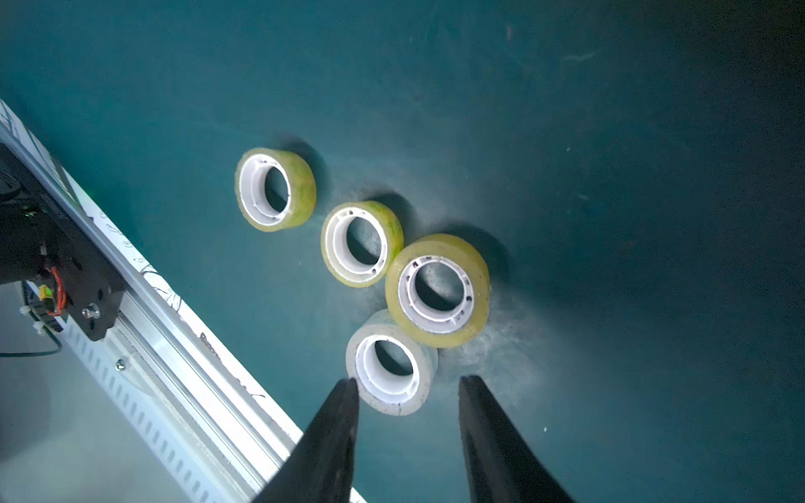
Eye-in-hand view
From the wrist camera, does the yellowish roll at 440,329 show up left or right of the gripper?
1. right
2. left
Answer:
1
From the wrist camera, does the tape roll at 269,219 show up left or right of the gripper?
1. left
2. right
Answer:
1
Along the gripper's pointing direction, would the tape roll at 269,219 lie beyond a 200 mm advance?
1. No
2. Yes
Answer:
1
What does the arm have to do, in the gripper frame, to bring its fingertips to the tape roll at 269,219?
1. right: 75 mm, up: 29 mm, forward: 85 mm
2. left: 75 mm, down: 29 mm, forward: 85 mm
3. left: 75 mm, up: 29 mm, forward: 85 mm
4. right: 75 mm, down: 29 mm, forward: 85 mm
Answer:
3
